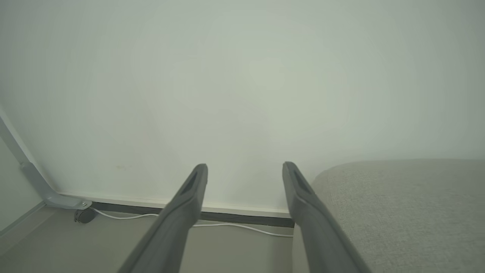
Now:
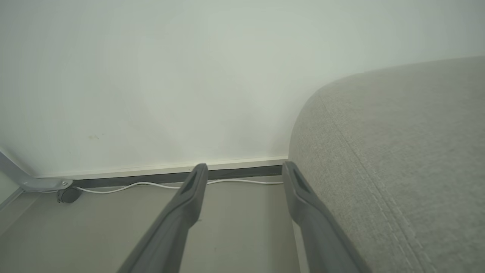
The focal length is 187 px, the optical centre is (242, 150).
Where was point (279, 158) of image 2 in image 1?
[287, 211]
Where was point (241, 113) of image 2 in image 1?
[256, 168]
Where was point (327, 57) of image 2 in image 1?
[336, 134]
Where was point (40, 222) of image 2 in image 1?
[54, 238]
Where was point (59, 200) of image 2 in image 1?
[76, 219]
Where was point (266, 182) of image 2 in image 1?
[270, 233]
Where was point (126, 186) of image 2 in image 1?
[139, 215]
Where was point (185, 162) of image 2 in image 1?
hidden
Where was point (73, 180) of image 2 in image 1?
[92, 202]
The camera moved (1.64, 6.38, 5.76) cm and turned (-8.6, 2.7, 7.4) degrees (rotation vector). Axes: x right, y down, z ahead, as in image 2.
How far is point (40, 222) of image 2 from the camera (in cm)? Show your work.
Match in image 1: (54, 238)
Lens distortion: too large to triangulate
Estimated depth ≈ 61.4 cm
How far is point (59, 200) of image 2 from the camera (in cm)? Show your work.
Match in image 1: (76, 219)
Lens distortion: too large to triangulate
Estimated depth ≈ 64.4 cm
